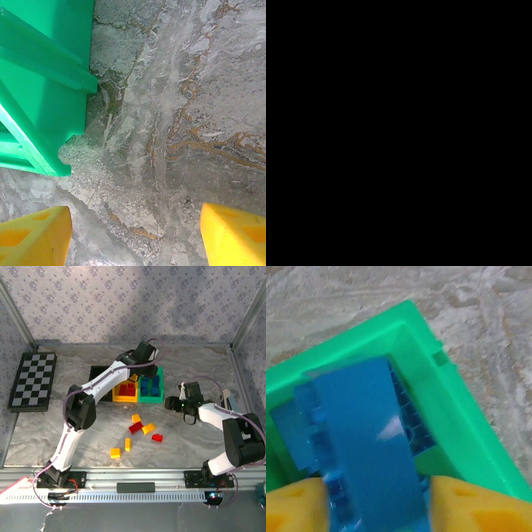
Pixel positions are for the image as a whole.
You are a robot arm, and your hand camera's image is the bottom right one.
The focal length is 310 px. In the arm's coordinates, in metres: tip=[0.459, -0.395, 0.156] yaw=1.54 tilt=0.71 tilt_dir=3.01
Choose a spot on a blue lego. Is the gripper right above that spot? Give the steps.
Blue lego: at (369, 448)
Where the gripper would land: (377, 494)
Offset right in the image ≈ -0.003 m
Offset up in the image ≈ 0.013 m
Image right, in the arm's axes = (cos(yaw), sin(yaw)) = (cos(1.54), sin(1.54)) = (0.031, 1.000)
Image up, in the arm's axes = (-sin(yaw), cos(yaw)) = (-1.000, 0.031)
Move = offset right * image right + offset up * image up = -0.003 * (0.031, 1.000) + 0.013 * (-1.000, 0.031) = (-0.013, -0.003) m
New position = tip + move = (0.459, -0.395) + (-0.013, -0.003) = (0.446, -0.398) m
Distance to move = sqrt((-0.013)^2 + (-0.003)^2) = 0.013 m
Lined up (within 0.02 m)? 0.013 < 0.02, so yes
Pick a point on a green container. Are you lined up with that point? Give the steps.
Green container: at (463, 416)
Where the gripper would land: (377, 494)
Offset right in the image ≈ 0.046 m
Offset up in the image ≈ 0.030 m
Image right, in the arm's axes = (cos(yaw), sin(yaw)) = (cos(1.54), sin(1.54)) = (0.031, 1.000)
Image up, in the arm's axes = (-sin(yaw), cos(yaw)) = (-1.000, 0.031)
Move = offset right * image right + offset up * image up = 0.046 * (0.031, 1.000) + 0.030 * (-1.000, 0.031) = (-0.029, 0.047) m
New position = tip + move = (0.459, -0.395) + (-0.029, 0.047) = (0.430, -0.348) m
Distance to move = sqrt((-0.029)^2 + 0.047^2) = 0.055 m
Lined up (within 0.02 m)? 0.055 >= 0.02, so no
